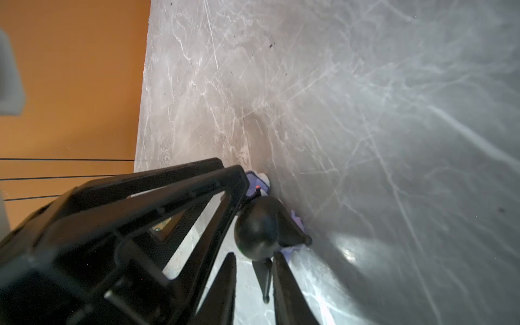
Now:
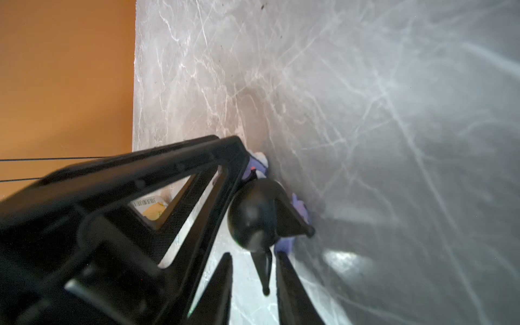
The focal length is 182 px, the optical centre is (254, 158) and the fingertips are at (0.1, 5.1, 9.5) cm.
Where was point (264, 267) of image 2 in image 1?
[264, 276]
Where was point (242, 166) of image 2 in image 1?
[242, 192]
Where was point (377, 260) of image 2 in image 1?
[361, 274]
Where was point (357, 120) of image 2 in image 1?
[348, 155]
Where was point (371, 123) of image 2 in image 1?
[359, 158]
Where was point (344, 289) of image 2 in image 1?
[333, 298]
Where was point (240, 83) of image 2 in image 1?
[247, 107]
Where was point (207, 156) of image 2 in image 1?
[214, 184]
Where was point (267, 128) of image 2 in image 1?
[271, 151]
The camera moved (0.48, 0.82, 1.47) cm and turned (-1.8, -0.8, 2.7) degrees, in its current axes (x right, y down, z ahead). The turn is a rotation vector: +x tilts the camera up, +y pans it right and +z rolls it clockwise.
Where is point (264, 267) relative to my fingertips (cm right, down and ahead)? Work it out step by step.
Match in image 1: (264, 276)
Lens distortion: small
Without the rotation = (264, 276) rotated by (1.8, 0.8, -2.7) degrees = (272, 268)
Shift in x = 272 - 264 = 8 px, too small to triangulate
Depth ~ 10.0 cm
Right of the camera ~ 0.5 cm
Down from the camera ~ 5.6 cm
Offset = (right, down, depth) - fingertips = (0.5, 5.6, 10.0) - (0.1, 5.1, 9.5) = (0.4, 0.5, 0.5) cm
Between the fingers? yes
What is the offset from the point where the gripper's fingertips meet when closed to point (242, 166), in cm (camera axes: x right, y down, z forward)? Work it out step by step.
Match in image 1: (242, 192)
Lens distortion: small, but non-square pixels can throw off triangulation
Depth ~ 9.2 cm
Right of the camera = (x - centre x) * depth / focal length = (242 - 254) * 9.2 / 182 = -0.6 cm
Down from the camera = (y - centre y) * depth / focal length = (166 - 158) * 9.2 / 182 = 0.4 cm
Offset = (right, down, depth) - fingertips = (-0.6, 0.4, 9.2) - (0.1, 5.1, 9.5) = (-0.7, -4.7, -0.3) cm
Between the fingers? no
